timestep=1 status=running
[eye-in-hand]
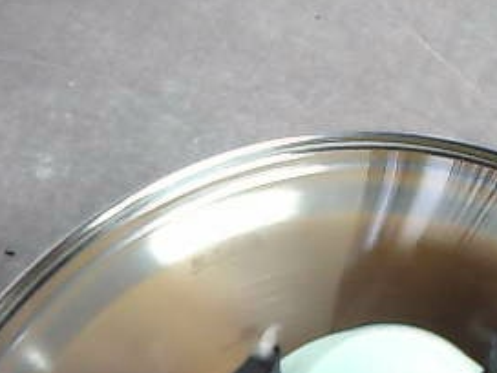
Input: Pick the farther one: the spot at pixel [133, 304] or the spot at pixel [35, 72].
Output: the spot at pixel [35, 72]
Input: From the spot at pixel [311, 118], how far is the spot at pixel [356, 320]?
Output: about 0.201 m
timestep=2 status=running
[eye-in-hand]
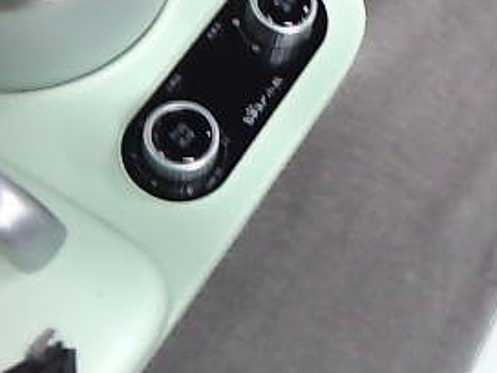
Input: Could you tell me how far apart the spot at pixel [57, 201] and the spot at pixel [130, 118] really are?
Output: about 0.058 m
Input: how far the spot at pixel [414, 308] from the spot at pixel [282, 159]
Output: about 0.116 m
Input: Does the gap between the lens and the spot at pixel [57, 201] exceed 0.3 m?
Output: yes
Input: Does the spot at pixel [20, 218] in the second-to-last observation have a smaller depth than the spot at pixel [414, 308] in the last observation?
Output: yes
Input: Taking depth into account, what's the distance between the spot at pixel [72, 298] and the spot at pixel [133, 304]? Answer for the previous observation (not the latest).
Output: about 0.011 m
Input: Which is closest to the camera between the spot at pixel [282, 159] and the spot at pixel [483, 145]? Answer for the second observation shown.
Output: the spot at pixel [282, 159]
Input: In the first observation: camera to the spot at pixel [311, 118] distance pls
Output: about 0.364 m
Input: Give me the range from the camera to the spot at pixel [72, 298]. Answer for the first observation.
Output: about 0.164 m
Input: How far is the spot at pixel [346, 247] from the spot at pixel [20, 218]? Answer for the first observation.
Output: about 0.213 m
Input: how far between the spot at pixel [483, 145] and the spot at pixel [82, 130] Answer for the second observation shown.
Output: about 0.226 m
